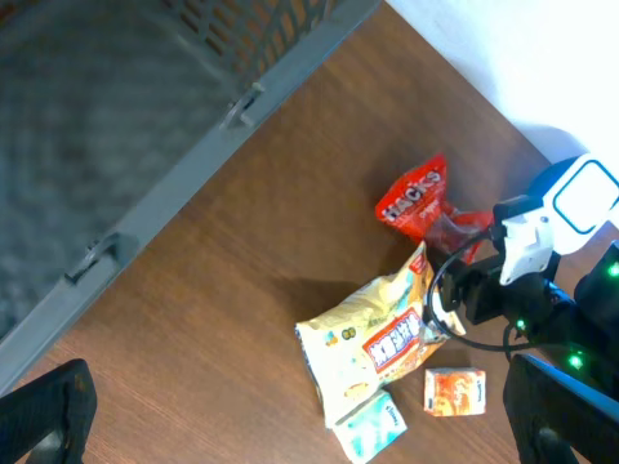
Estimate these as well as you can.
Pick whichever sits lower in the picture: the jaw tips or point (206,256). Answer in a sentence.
The jaw tips are lower in the picture.
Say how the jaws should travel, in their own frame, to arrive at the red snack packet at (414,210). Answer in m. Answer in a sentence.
In the end effector's own frame, reaching the red snack packet at (414,210) takes a move of 0.135 m right, 0.128 m down and 0.401 m forward.
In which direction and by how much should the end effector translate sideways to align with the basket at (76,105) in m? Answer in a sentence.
Seen from the wrist camera, the basket at (76,105) is offset from the fingertips by 0.232 m left.
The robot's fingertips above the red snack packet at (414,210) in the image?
No.
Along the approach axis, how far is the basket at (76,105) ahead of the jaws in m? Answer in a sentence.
Along the gripper's pointing direction, the basket at (76,105) lies ahead of the fingertips by 0.367 m.
